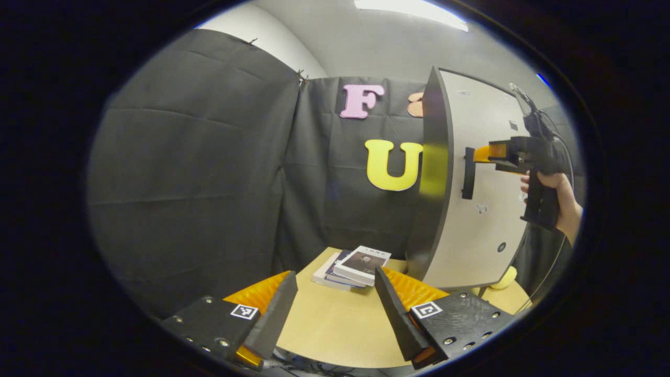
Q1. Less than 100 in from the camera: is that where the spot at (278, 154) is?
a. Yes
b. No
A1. a

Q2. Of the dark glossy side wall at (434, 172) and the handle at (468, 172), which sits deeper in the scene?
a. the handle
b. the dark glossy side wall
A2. b

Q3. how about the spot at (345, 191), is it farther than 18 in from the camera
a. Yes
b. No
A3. a

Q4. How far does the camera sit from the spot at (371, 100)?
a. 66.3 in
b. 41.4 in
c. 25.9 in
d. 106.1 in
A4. b

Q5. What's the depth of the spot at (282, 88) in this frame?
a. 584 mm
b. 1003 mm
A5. b

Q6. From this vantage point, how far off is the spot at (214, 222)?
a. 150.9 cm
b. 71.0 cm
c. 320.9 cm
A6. b

